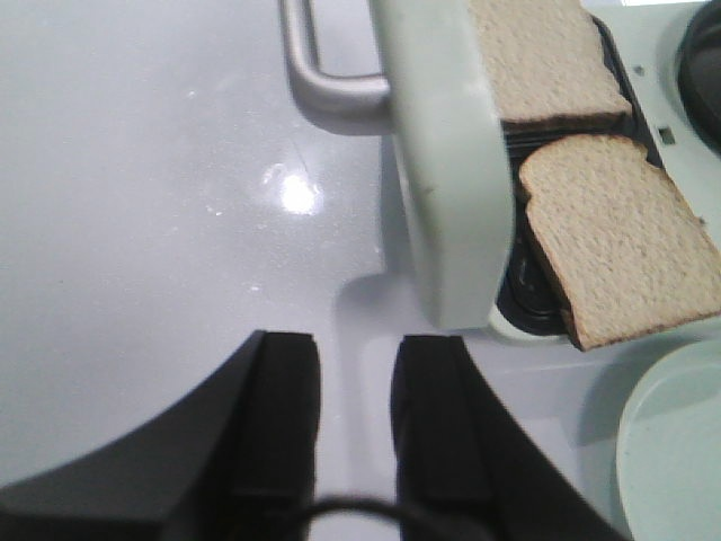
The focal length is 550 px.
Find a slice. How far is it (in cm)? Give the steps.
Pixel: (632, 262)
Edges: (587, 136), (657, 330)
Size in pixels = √((657 − 587)² + (330 − 136)²) = 206 px
Actual size ≈ 13.9 cm
Distance = focal length × actual size ÷ size in pixels = 550 × 13.9 ÷ 206 = 37.1 cm
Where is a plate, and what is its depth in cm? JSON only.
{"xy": [669, 433], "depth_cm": 36.9}
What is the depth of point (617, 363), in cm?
39.4
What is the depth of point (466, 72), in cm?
18.0
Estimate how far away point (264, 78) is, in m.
0.489
